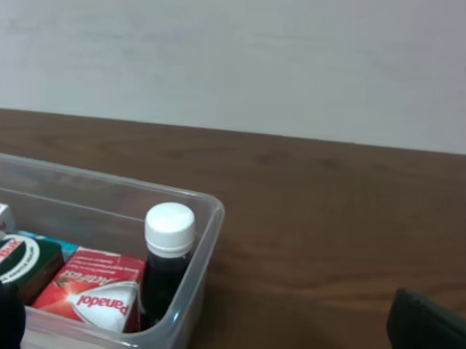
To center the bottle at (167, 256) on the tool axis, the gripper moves 2 cm to the left and 6 cm down.
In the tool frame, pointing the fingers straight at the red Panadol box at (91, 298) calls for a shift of 8 cm to the left and 11 cm down.
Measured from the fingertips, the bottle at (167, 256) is 12 cm away.
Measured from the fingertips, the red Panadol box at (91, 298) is 19 cm away.
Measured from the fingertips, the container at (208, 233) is 14 cm away.
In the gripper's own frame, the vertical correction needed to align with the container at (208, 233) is 6 cm down.
